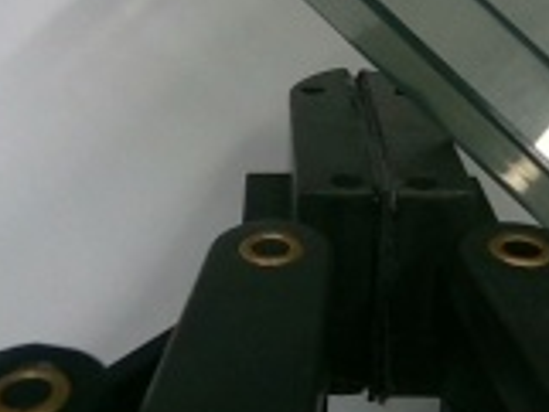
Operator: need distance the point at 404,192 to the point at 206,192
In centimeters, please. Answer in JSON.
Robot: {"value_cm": 4.0}
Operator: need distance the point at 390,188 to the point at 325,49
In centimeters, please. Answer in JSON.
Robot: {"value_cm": 3.1}
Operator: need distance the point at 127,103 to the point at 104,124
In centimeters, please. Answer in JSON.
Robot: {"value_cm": 0.5}
